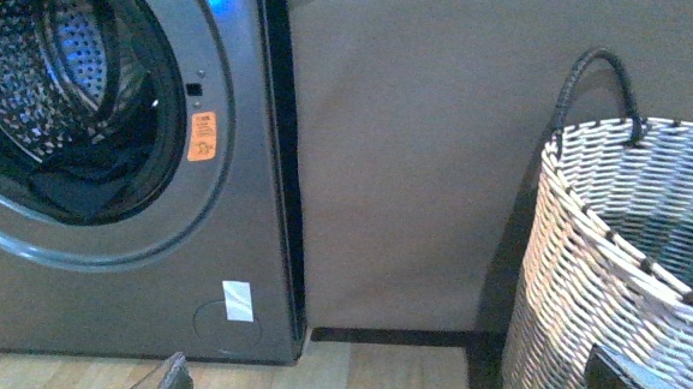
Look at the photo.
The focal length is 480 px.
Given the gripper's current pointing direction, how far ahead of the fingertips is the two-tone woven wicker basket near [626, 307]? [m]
0.214

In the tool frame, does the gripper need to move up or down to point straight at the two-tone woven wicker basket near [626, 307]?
down

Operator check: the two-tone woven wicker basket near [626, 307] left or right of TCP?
right

